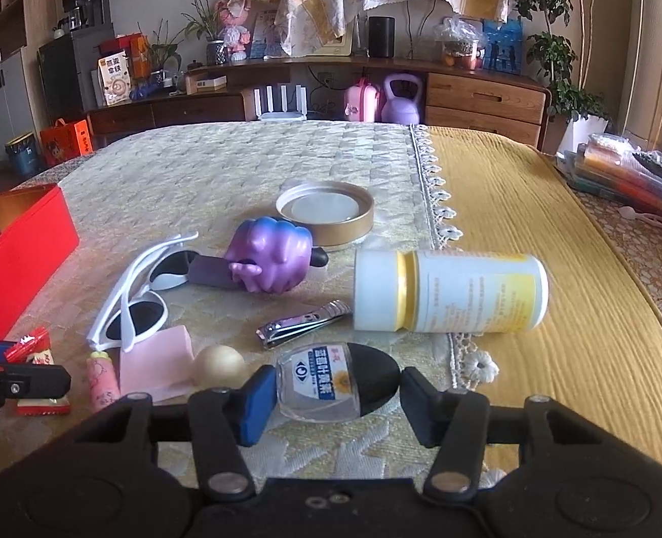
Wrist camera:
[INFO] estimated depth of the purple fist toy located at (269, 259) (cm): 21
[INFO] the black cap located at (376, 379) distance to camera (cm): 13
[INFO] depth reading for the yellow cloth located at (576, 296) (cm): 23
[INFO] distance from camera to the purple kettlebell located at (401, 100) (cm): 148
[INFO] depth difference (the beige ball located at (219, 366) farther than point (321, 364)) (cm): 4
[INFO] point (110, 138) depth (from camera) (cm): 199
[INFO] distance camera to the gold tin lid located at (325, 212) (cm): 28
